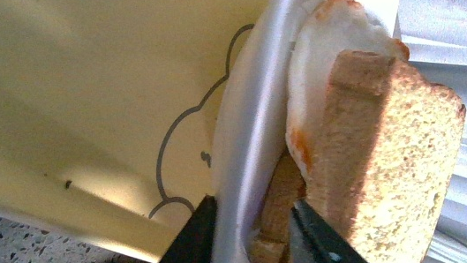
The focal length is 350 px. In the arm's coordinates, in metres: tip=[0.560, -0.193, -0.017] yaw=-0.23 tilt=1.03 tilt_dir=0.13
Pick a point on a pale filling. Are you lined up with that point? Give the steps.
Pale filling: pixel (328, 68)
Going straight down, the gripper lands at: (161, 183)
Offset right in the image ≈ 0.029 m
Offset up in the image ≈ 0.040 m
Image right, in the arm's axes = (cos(yaw), sin(yaw)) = (cos(-0.23), sin(-0.23)) = (0.974, -0.228)
Image up, in the arm's axes = (-sin(yaw), cos(yaw)) = (0.228, 0.974)
Move = offset right · image right + offset up · image up = 0.029 · (0.974, -0.228) + 0.040 · (0.228, 0.974) = (0.037, 0.032) m
New position = tip + move = (0.560, -0.193) + (0.037, 0.032) = (0.597, -0.161) m
Length of the move = √(0.037² + 0.032²) = 0.049 m
Lined up (within 0.02 m)? 0.049 ≥ 0.02, so no
